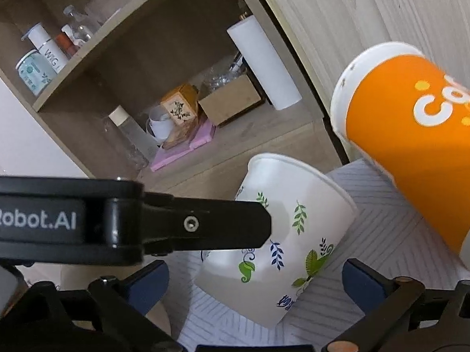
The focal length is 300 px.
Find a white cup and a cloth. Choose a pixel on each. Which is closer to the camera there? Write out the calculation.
White cup: pixel (312, 212), depth ≈ 13.9 cm
Cloth: pixel (389, 235), depth ≈ 15.9 cm
Depths: 13.9 < 15.9
Closer to the camera: white cup
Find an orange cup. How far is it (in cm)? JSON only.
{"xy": [453, 160], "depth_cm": 10.4}
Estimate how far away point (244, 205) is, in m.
0.118
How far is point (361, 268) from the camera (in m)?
0.111
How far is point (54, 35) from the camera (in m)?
0.431
